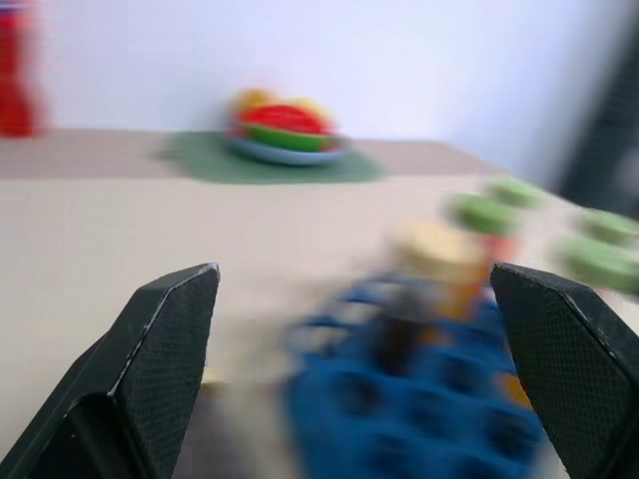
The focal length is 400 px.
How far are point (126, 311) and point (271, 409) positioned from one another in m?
0.170

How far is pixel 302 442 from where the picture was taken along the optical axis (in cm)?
19.4

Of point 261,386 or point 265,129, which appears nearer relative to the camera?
point 261,386

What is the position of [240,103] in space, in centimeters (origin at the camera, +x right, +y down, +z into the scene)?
(-13.6, -23.4, 66.5)

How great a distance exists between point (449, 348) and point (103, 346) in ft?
0.664

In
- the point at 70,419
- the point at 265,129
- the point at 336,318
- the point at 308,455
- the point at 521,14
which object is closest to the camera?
the point at 70,419

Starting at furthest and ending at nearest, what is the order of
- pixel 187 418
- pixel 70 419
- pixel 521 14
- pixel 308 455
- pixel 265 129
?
1. pixel 521 14
2. pixel 265 129
3. pixel 308 455
4. pixel 187 418
5. pixel 70 419

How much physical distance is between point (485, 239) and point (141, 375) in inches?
7.94

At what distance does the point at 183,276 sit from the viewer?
84mm

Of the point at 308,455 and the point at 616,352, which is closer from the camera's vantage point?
the point at 616,352

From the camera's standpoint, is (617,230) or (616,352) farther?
(617,230)

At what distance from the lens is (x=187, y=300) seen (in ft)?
0.267

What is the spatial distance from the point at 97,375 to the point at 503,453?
0.601 ft

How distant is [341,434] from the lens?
16.7 centimetres

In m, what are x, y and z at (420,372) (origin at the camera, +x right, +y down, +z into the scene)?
(0.052, 0.068, 0.205)

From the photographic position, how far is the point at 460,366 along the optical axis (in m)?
0.219

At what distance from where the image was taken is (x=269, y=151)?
0.551 meters

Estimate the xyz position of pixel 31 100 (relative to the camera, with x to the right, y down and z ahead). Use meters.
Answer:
(-0.377, -0.184, 0.508)

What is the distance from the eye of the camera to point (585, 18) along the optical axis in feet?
3.000

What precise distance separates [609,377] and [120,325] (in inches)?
3.13

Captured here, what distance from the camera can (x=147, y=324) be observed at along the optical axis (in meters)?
0.066

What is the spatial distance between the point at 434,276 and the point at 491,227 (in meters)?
0.071

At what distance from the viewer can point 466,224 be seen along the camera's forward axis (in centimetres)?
22.3
